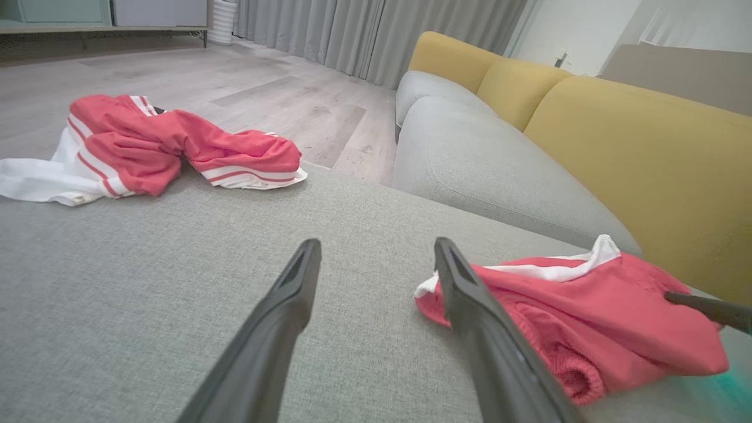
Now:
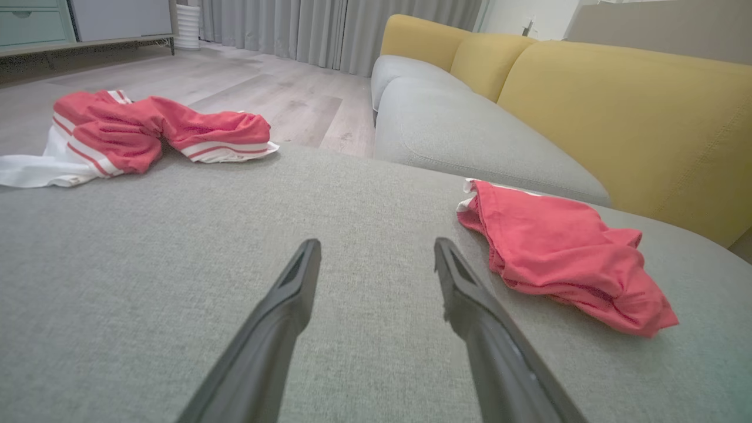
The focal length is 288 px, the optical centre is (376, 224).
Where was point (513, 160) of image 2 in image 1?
[545, 203]
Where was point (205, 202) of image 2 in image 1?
[222, 243]
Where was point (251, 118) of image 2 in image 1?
[282, 144]
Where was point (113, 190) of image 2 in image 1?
[120, 215]
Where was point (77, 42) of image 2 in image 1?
[113, 26]
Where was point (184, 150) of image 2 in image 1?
[205, 173]
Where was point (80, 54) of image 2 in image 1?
[115, 37]
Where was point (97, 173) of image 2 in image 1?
[106, 192]
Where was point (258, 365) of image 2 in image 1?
on the gripper
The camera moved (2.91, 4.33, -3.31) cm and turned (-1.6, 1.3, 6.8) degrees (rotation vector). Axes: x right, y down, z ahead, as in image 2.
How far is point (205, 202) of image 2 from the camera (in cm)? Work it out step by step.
Match in image 1: (222, 243)
Lens distortion: small
With the camera's turn undone = (222, 243) rotated by (1.6, -1.3, -6.8) degrees = (217, 254)
Disparity in y = 254 - 202 = 52 px
Pixels from centre = 254 - 224 = 30 px
Depth = (focal length * move down - pixels from centre * move ahead) / disparity = (288 * 4.33 - 30 * (-3.31)) / 52 = (1247.04 - (-99.3)) / 52 = 1346.34 / 52 = 25.9 cm
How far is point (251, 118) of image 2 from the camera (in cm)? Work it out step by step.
Match in image 1: (282, 144)
Lens distortion: small
With the camera's turn undone = (282, 144) rotated by (1.6, -1.3, -6.8) degrees = (265, 147)
Disparity in y = 147 - 118 = 29 px
Pixels from centre = 147 - 224 = -77 px
Depth = (focal length * move down - pixels from centre * move ahead) / disparity = (288 * 4.33 - (-77) * (-3.31)) / 29 = (1247.04 - 254.87) / 29 = 992.17 / 29 = 34.2 cm
